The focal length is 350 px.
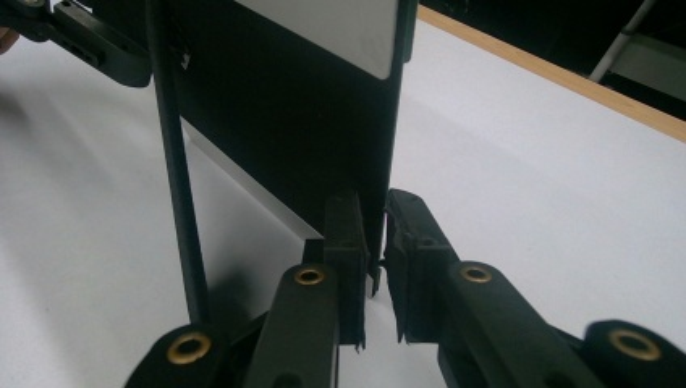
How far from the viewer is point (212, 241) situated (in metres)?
0.182

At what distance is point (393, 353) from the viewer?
6.14 inches

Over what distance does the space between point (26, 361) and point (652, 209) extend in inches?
14.01

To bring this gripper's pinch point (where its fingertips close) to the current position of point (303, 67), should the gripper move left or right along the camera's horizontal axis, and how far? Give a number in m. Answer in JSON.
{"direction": "left", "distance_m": 0.019}

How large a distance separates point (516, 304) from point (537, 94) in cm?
32.3

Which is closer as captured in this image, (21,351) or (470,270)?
(470,270)

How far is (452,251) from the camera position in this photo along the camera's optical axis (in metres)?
0.075

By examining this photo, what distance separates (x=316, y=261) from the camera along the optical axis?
0.086 metres

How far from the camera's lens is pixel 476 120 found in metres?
0.284

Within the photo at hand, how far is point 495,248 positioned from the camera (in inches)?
7.89

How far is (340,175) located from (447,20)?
40.7 cm

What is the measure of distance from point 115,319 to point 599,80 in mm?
1787

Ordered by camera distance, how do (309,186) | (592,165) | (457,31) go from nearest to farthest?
(309,186) → (592,165) → (457,31)

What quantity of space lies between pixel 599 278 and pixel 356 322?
18.5 cm

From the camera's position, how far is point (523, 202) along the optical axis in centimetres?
22.7

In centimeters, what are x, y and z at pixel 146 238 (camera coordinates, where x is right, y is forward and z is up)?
(-10.0, 17.9, -2.3)

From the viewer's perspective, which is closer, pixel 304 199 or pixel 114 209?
pixel 304 199

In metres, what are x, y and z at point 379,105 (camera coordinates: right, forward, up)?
(0.009, 0.081, 0.020)

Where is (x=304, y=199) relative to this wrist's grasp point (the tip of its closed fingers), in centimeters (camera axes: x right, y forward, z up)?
(-2.4, 3.5, 0.4)

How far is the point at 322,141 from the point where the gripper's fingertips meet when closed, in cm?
2.8

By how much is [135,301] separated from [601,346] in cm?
17.0

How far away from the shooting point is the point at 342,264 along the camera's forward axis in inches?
2.94

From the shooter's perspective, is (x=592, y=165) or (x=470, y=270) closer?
(x=470, y=270)

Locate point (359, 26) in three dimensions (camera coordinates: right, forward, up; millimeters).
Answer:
(4, 73, 35)

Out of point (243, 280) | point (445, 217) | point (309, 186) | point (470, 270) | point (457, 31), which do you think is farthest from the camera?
point (457, 31)

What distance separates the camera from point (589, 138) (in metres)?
0.285

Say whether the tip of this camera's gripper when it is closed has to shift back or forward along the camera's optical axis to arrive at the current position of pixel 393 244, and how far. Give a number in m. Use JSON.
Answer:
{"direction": "back", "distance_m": 0.026}
